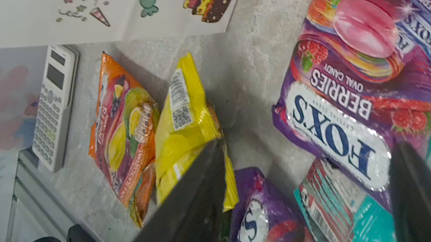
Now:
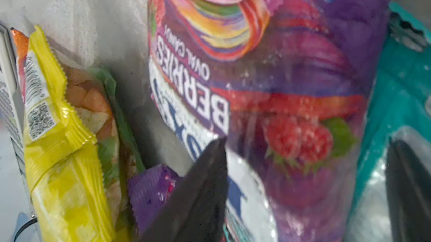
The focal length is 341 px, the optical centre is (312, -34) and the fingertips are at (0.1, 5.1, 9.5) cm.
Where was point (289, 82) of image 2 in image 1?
[412, 95]
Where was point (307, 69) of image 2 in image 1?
[423, 89]
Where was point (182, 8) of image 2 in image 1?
[347, 56]
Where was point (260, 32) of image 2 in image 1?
[398, 72]
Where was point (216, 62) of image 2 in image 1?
[369, 83]
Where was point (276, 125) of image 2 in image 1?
[399, 114]
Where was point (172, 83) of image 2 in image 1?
[325, 95]
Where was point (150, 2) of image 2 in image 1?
[304, 51]
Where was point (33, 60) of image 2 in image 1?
[180, 75]
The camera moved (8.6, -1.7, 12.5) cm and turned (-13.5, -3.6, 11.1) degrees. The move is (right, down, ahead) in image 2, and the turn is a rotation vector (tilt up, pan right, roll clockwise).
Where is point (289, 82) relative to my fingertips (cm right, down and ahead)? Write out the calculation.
In image 1: (412, 95)
Lens distortion: small
With the camera's turn undone = (412, 95) rotated by (13.5, 3.6, -11.1) degrees = (445, -11)
Shift in x = 445 − 289 = 156 px
Pixels from centre = 445 − 312 = 133 px
Depth = (focal length × move right − pixels from centre × move ahead) / shift = (341 × 8.6 − 133 × 12.5) / 156 = (2932.6 − 1662.5) / 156 = 1270.1 / 156 = 8.1 cm
Right of the camera ≈ -0.6 cm
Down from the camera ≈ 2.6 cm
Offset = (right, down, depth) − fingertips = (-0.6, 2.6, 8.1) − (0.1, 5.1, 9.5) = (-0.7, -2.5, -1.4) cm
Would closing now pinch that exact spot? no
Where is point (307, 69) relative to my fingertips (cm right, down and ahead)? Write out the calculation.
In image 1: (423, 89)
Lens distortion: small
With the camera's turn undone = (423, 89) rotated by (13.5, 3.6, -11.1) degrees = (455, -19)
Shift in x = 455 − 307 = 148 px
Pixels from centre = 455 − 312 = 143 px
Depth = (focal length × move right − pixels from centre × move ahead) / shift = (341 × 8.6 − 143 × 12.5) / 148 = (2932.6 − 1787.5) / 148 = 1145.1 / 148 = 7.7 cm
Right of the camera = (x − centre x) × depth / focal length = (307 − 312) × 7.7 / 341 = -0.1 cm
Down from the camera = (y − centre y) × depth / focal length = (69 − (-34)) × 7.7 / 341 = 2.3 cm
Offset = (right, down, depth) − fingertips = (-0.1, 2.3, 7.7) − (0.1, 5.1, 9.5) = (-0.2, -2.8, -1.8) cm
Would closing now pinch that exact spot? no
